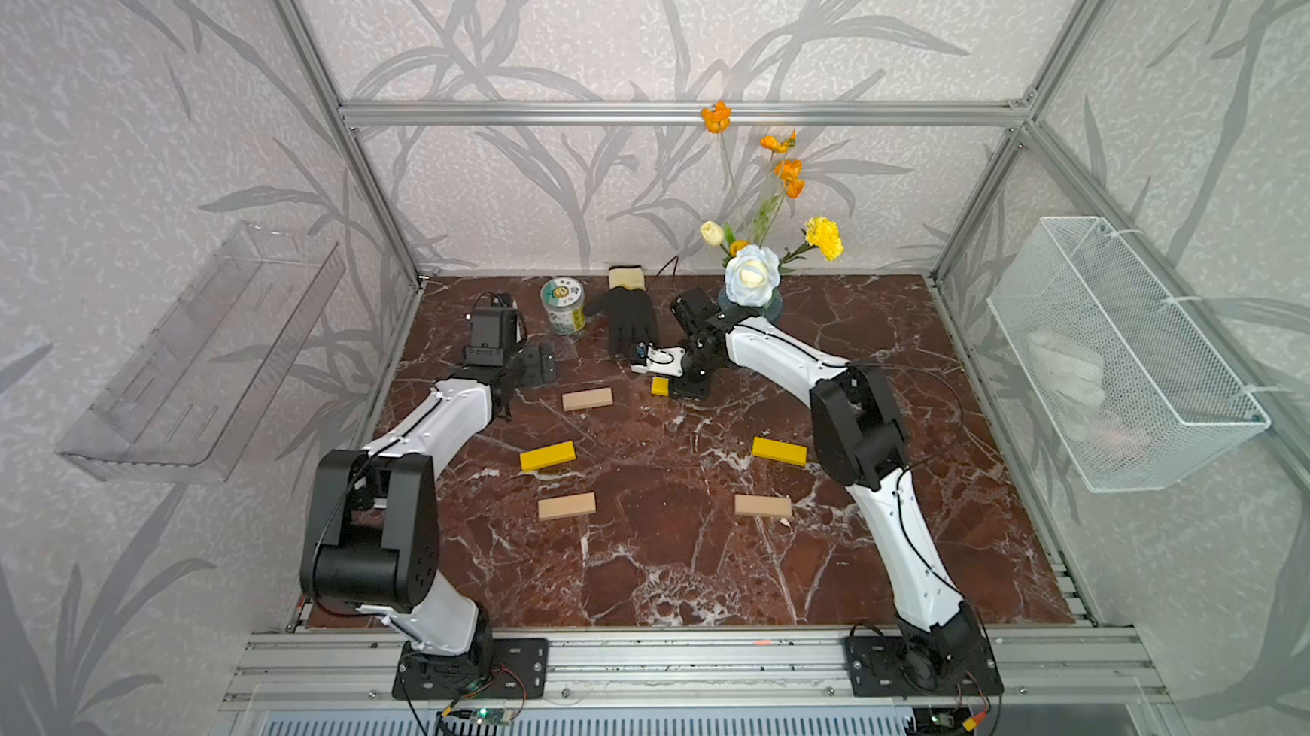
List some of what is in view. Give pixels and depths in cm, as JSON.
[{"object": "lower left wooden block", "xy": [579, 504], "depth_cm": 89.2}, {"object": "green tin can", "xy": [563, 298], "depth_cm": 108.5}, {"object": "aluminium front rail", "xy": [270, 670], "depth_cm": 76.7}, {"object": "white wire basket", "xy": [1103, 359], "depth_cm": 78.5}, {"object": "white cloth in basket", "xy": [1073, 377], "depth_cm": 77.4}]
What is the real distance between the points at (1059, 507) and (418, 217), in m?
1.304
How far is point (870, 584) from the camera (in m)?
0.826
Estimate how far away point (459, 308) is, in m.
1.180
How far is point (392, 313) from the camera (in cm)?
120.2
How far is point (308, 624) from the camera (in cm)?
79.8
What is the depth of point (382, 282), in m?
1.155
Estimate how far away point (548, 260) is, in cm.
125.2
